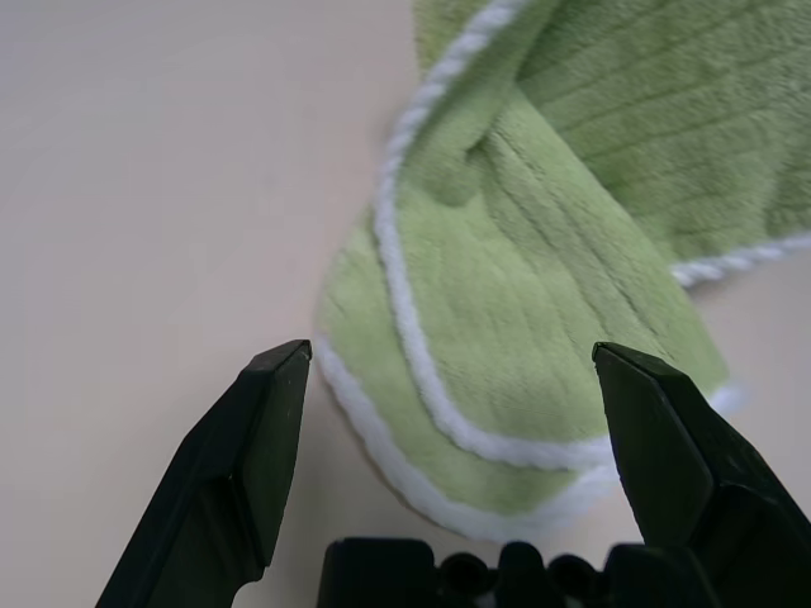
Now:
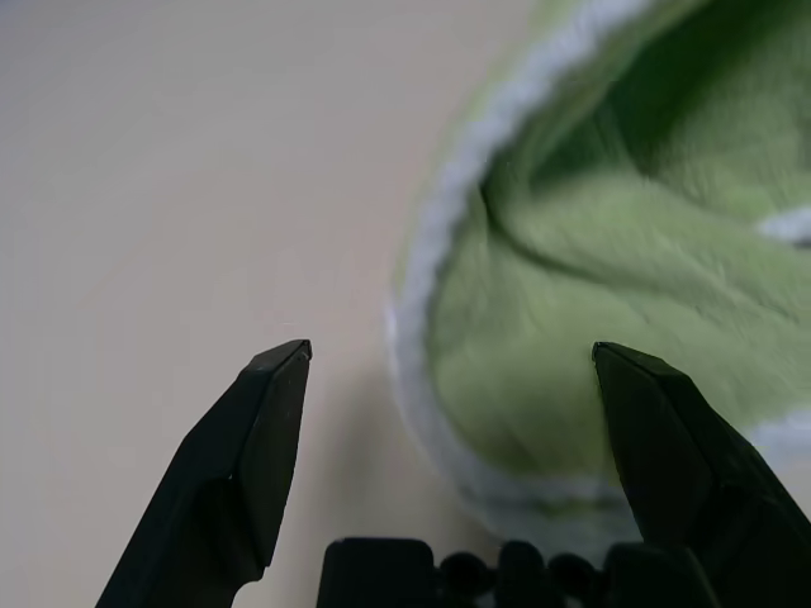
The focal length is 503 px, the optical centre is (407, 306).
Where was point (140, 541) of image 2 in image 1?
on the gripper
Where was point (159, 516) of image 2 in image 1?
on the gripper
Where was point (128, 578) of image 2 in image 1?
on the gripper
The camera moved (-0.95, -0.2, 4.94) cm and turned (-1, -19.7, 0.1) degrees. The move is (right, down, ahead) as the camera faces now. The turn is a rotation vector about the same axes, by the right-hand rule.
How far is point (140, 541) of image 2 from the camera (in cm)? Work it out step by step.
Same point in image 1: it moves with the camera, so can't triangulate
Depth by eye: about 6.5 cm
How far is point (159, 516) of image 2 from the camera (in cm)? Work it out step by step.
Same point in image 1: it moves with the camera, so can't triangulate
Depth by eye: about 6.8 cm
